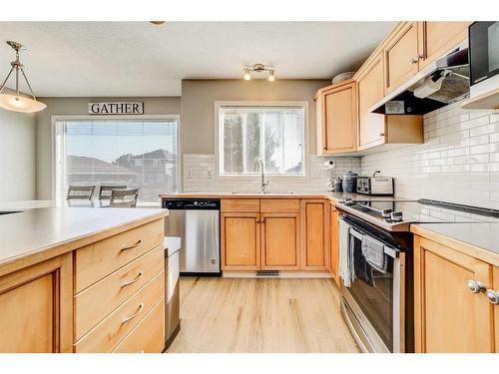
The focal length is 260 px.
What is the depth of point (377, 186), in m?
2.588
